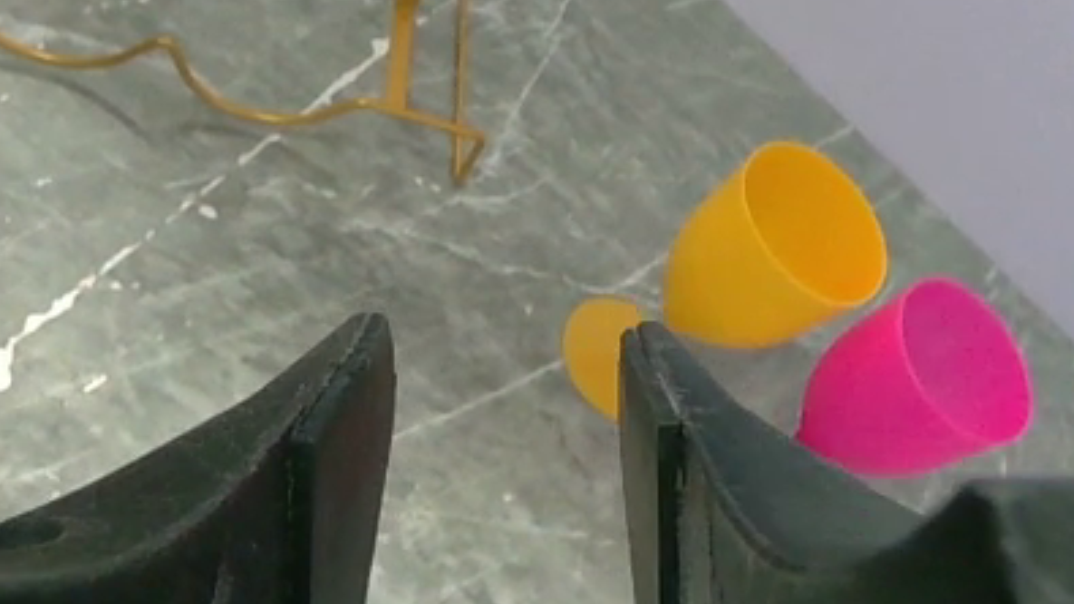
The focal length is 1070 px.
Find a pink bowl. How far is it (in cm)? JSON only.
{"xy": [893, 401], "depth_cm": 47.6}
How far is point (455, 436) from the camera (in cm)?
52.6
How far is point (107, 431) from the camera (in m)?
0.44
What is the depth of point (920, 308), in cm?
51.6
